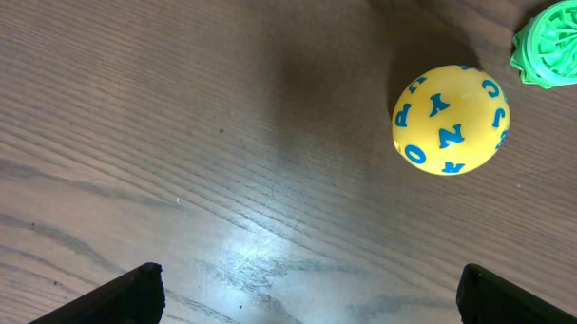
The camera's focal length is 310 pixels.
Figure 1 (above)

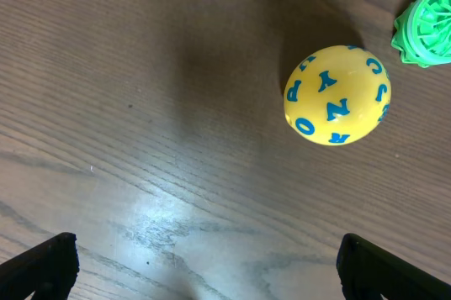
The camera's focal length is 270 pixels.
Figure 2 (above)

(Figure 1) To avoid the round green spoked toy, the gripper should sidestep left.
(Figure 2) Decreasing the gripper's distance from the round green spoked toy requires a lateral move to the right.
